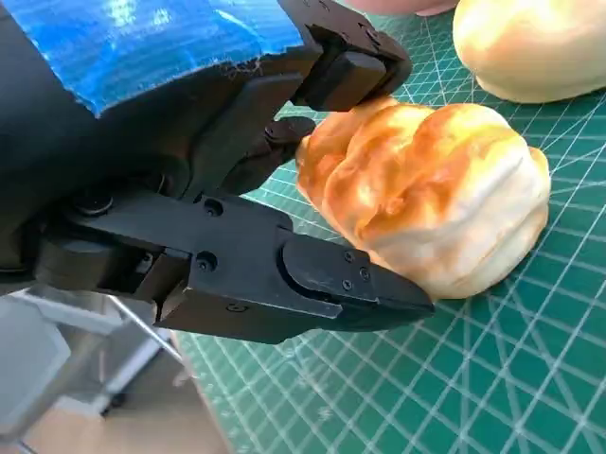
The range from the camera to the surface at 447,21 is 24.1 centimeters.
